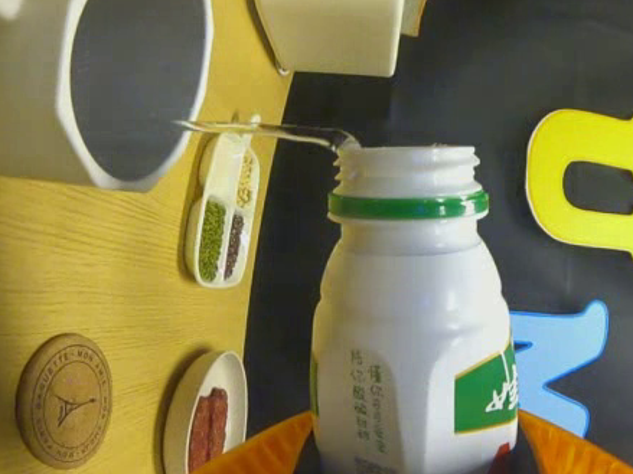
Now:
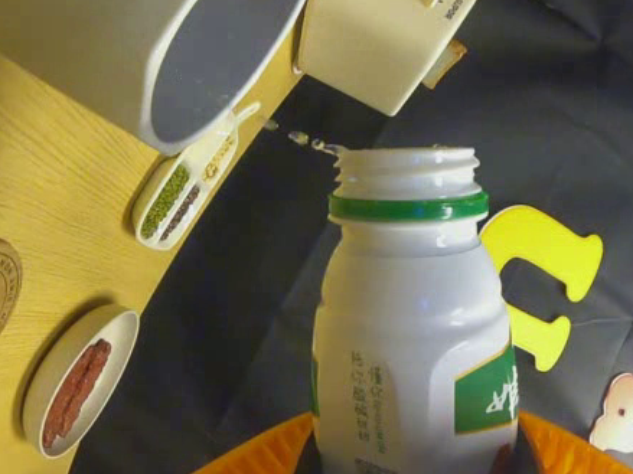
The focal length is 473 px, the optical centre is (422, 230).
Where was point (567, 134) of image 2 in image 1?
[569, 32]
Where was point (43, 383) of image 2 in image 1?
[174, 447]
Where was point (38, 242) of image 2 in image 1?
[106, 323]
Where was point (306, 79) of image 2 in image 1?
[298, 76]
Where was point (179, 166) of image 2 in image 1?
[208, 202]
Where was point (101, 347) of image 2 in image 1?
[217, 396]
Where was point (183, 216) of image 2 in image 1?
[239, 247]
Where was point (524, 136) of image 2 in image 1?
[528, 45]
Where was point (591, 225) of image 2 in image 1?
[631, 106]
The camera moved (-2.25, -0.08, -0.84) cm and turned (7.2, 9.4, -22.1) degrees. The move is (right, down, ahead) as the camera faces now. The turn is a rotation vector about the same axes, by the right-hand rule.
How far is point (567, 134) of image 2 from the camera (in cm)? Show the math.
Match in image 1: (569, 32)
Lens distortion: too large to triangulate
Depth ~ 97.7 cm
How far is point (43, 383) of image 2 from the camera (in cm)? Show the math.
Match in image 1: (174, 447)
Lens distortion: too large to triangulate
Depth ~ 24.8 cm
